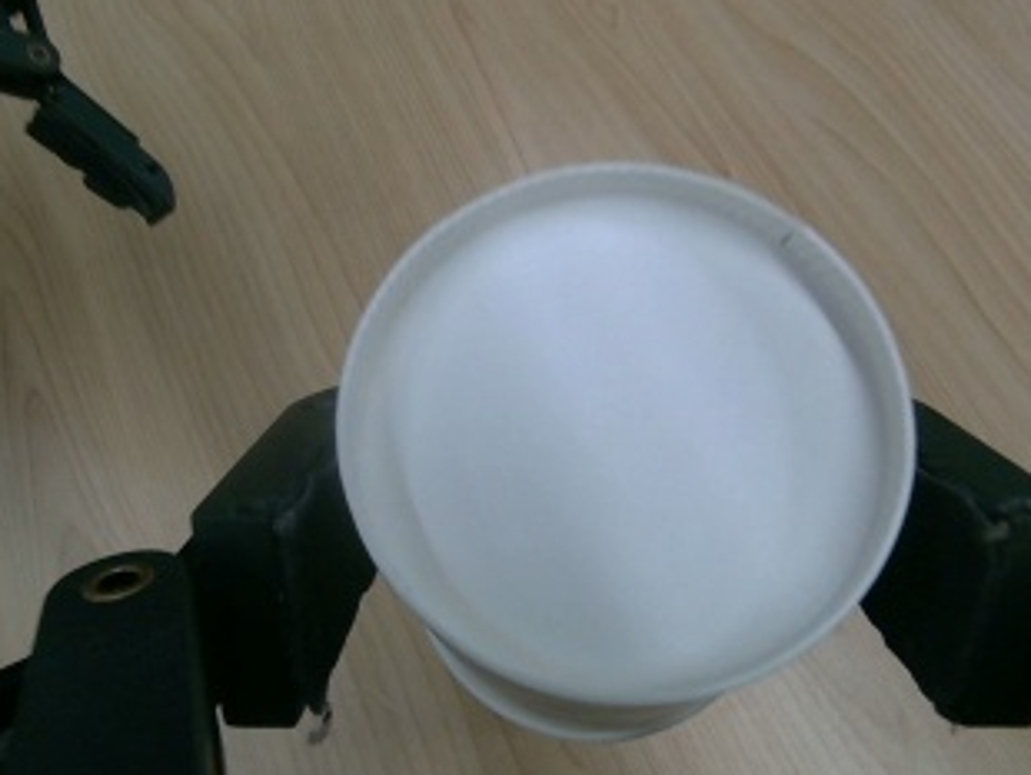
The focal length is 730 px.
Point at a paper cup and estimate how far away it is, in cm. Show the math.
Location: (626, 420)
Edge pixels: (380, 571), (869, 299)
Size in the image = √((869 − 380)² + (571 − 299)²) = 560 px
Physical size ≈ 5.7 cm
Depth = focal length × physical size ÷ size in the image = 730 × 5.7 ÷ 560 = 7.4 cm
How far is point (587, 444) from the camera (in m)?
0.07
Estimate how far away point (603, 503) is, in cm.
7.2
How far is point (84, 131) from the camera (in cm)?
19.4
